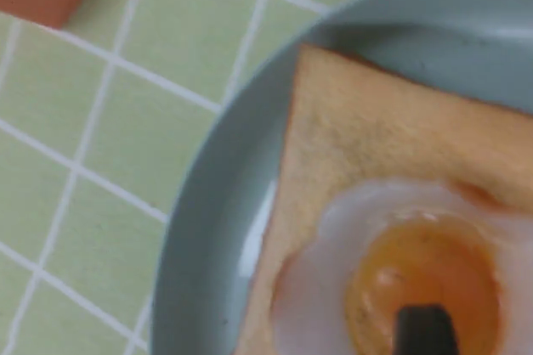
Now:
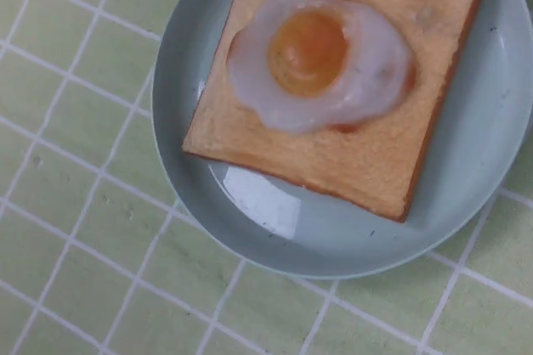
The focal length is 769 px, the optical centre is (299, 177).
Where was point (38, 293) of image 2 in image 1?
out of view
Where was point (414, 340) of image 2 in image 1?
out of view
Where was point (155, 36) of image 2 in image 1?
[160, 215]
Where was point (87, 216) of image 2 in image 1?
out of view
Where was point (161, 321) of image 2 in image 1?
out of view
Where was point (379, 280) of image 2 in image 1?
out of view
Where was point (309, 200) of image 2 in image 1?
out of view
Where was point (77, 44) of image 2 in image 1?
[47, 220]
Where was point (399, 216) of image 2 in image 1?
out of view
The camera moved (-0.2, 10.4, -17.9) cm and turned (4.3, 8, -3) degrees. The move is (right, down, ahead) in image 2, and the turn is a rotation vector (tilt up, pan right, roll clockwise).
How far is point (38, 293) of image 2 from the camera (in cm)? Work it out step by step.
In image 1: out of view, so can't triangulate
Depth by eye ≈ 41.6 cm
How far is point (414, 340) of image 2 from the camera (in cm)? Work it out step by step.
In image 1: out of view, so can't triangulate
Depth by eye ≈ 34.8 cm
